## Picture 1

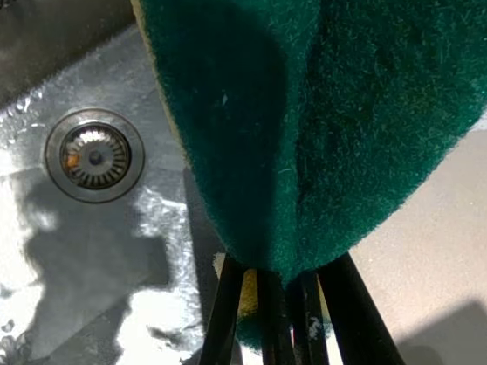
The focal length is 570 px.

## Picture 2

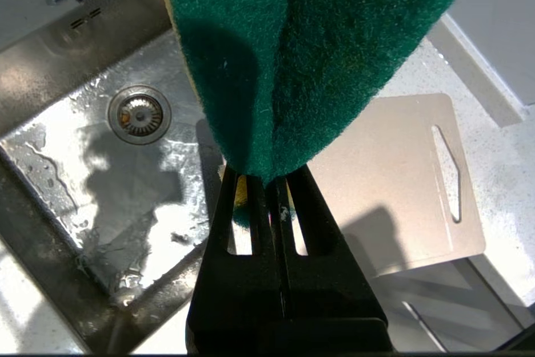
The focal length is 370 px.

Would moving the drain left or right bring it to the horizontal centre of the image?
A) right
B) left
A) right
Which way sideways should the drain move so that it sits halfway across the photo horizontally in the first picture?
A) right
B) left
A) right
